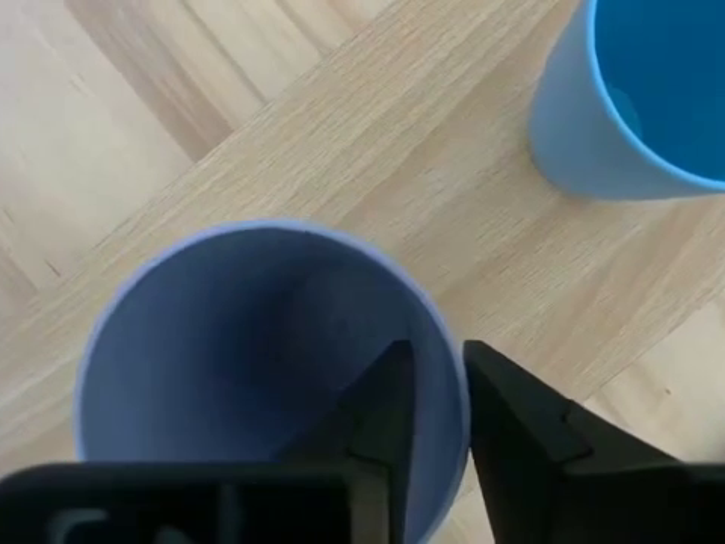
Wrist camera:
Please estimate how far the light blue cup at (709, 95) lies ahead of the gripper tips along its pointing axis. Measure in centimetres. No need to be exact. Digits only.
9
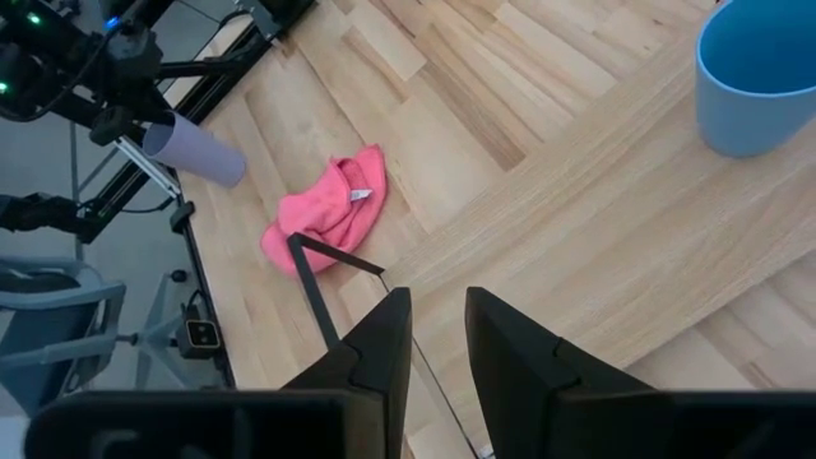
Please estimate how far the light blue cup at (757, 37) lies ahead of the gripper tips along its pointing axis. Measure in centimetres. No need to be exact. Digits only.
20
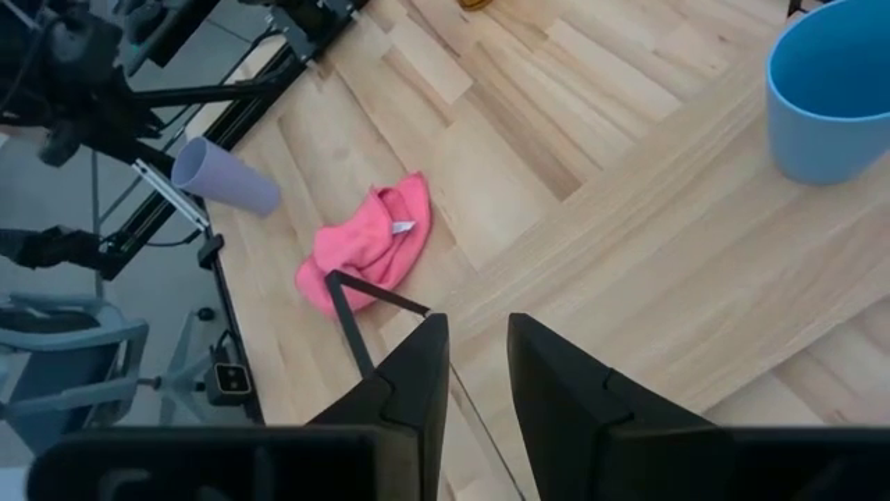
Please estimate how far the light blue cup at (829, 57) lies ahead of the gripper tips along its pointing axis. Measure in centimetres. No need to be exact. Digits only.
20
